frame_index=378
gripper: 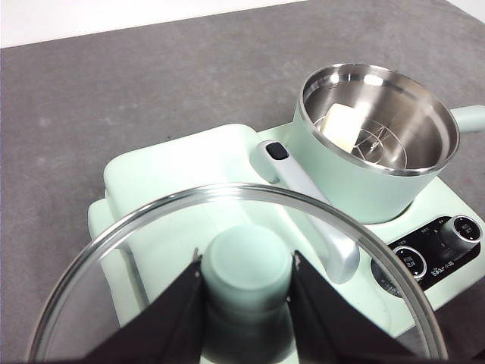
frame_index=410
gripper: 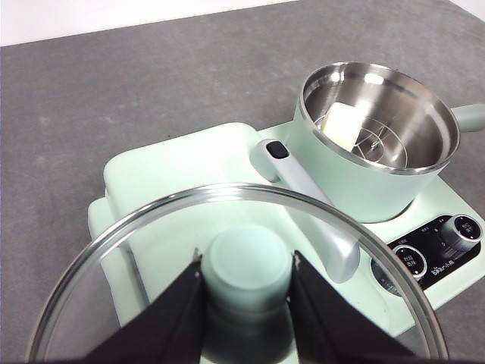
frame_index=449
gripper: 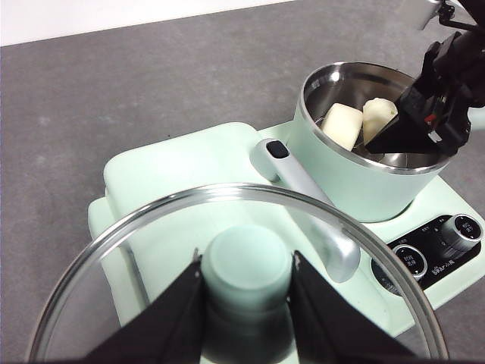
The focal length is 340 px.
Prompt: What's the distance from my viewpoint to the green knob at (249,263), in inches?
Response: Depth: 4.0 in.

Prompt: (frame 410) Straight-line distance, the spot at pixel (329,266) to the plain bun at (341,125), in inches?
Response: Close to 5.8 in.

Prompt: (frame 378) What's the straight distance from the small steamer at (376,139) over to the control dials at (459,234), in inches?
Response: My estimate is 5.1 in.

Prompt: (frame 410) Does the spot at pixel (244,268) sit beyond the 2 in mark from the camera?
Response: Yes.

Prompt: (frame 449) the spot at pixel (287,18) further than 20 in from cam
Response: Yes.

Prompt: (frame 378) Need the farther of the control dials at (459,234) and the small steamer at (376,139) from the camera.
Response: the small steamer

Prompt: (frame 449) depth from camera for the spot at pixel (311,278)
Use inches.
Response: 3.8 in.

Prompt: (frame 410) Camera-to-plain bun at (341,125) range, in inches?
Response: 13.8 in, roughly.

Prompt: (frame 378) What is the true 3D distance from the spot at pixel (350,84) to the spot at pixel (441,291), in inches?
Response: 9.1 in

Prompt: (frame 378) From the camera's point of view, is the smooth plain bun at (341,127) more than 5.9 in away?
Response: Yes.

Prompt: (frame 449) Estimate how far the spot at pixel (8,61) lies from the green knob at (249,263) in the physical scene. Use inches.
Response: Straight line: 23.7 in.

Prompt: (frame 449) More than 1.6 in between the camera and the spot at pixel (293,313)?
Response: Yes.

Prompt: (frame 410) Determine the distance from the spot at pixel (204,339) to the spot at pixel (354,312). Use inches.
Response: About 1.9 in, straight-line.

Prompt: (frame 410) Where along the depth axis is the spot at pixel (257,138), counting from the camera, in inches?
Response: That's 14.5 in.

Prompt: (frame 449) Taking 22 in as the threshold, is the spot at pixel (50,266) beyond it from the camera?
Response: No.

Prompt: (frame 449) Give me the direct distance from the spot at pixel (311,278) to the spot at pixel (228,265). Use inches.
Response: Just about 0.9 in.

